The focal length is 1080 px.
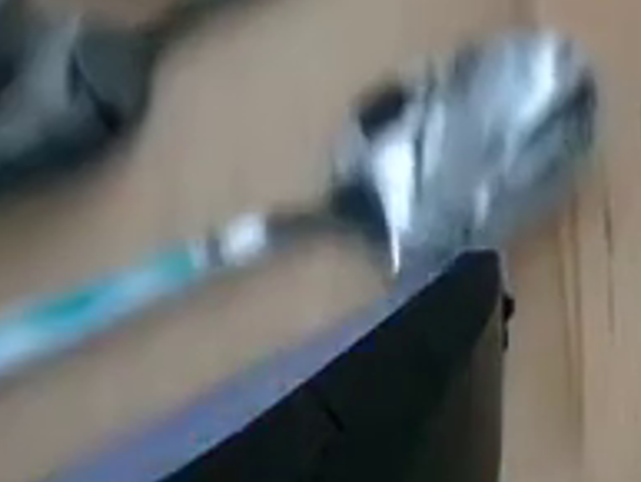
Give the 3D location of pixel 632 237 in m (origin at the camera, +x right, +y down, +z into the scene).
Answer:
(0.064, 0.000, 0.215)

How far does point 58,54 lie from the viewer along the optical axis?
0.767 feet

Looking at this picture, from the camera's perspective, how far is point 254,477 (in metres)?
0.065

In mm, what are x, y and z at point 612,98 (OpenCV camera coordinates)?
(63, -31, 226)

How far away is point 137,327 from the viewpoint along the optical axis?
0.735 ft

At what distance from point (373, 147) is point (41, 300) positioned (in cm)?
7.1

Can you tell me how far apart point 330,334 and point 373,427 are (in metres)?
0.147

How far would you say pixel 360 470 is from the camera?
0.213ft

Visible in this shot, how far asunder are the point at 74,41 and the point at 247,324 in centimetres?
7.0

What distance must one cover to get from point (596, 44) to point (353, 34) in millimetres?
54

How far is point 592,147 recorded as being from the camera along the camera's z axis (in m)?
0.223

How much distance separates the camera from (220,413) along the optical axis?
0.213 meters

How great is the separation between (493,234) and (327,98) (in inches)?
2.00

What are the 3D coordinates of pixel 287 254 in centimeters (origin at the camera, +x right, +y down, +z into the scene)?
(-0.5, 0.2, 22.5)

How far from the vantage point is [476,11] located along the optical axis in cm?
23.8

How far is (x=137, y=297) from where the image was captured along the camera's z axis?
0.219 metres

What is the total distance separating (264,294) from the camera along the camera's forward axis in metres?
0.223
